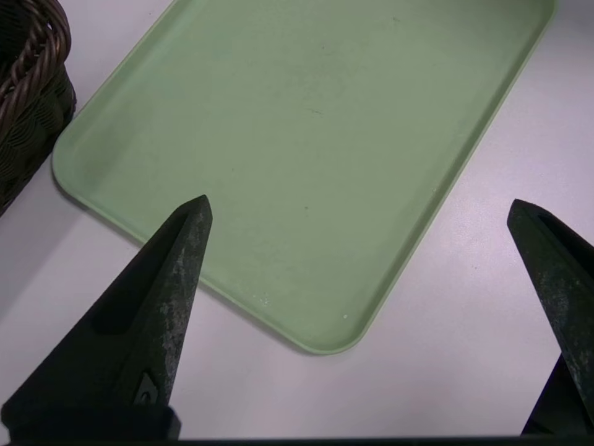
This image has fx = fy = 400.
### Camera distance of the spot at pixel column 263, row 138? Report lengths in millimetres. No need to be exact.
It's about 321 millimetres away.

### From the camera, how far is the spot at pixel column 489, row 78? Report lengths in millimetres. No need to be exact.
Roughly 329 millimetres from the viewpoint.

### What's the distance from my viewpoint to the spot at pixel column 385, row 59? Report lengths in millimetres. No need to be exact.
Its depth is about 333 millimetres.

